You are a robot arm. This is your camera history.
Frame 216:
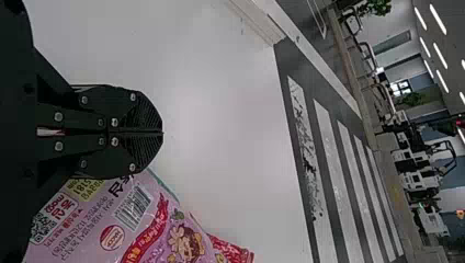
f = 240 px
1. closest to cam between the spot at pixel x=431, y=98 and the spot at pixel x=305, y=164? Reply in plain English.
The spot at pixel x=305, y=164 is closest.
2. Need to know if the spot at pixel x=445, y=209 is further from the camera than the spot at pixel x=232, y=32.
Yes
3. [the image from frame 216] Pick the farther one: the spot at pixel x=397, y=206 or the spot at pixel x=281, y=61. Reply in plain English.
The spot at pixel x=397, y=206 is more distant.
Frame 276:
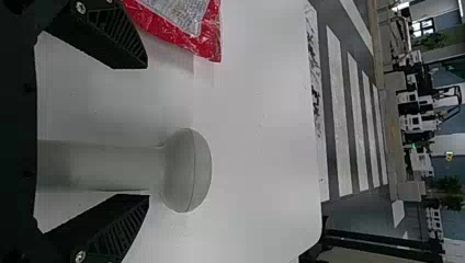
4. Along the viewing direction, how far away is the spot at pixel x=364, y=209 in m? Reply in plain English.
Maybe 3.57 m.
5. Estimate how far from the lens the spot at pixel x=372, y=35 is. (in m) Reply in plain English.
It's about 5.86 m away.
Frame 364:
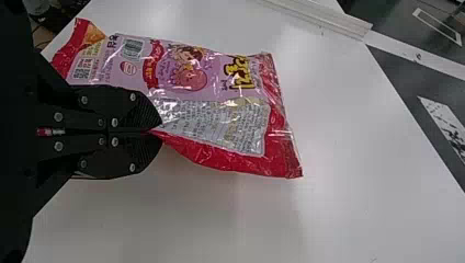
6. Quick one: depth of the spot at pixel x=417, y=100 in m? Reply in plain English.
I'd say 2.33 m.
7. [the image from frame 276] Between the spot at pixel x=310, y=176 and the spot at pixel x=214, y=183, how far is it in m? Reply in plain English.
Roughly 0.27 m in a straight line.
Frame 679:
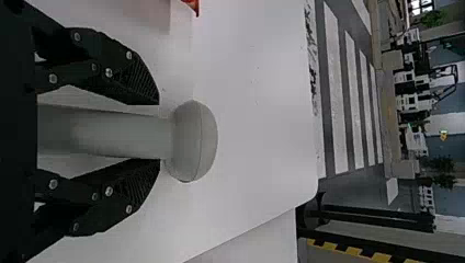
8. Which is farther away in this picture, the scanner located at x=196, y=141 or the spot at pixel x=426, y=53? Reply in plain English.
The spot at pixel x=426, y=53, it's more distant.
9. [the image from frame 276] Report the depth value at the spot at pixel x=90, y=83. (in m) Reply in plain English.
I'd estimate 0.20 m.
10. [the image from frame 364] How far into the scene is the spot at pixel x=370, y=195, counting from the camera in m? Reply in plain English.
I'd say 0.29 m.
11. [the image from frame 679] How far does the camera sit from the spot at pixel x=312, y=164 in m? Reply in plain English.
Somewhere near 0.50 m.
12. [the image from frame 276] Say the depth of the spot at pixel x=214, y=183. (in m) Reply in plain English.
It's roughly 0.29 m from the lens.
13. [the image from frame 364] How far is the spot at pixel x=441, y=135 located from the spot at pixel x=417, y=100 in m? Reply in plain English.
Approximately 0.45 m.
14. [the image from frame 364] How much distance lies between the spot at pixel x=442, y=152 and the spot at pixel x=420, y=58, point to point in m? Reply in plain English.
Looks like 1.92 m.
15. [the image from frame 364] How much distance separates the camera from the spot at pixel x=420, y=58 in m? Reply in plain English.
Close to 3.17 m.
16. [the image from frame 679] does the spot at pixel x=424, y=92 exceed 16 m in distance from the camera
No
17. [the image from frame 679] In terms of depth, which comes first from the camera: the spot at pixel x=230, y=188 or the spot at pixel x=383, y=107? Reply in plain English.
Should be the spot at pixel x=230, y=188.
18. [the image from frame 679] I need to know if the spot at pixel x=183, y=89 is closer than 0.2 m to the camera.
No
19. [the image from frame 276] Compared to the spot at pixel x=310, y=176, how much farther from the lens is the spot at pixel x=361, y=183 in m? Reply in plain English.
Something like 3.10 m.
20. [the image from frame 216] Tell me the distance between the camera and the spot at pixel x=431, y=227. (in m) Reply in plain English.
Around 6.74 m.
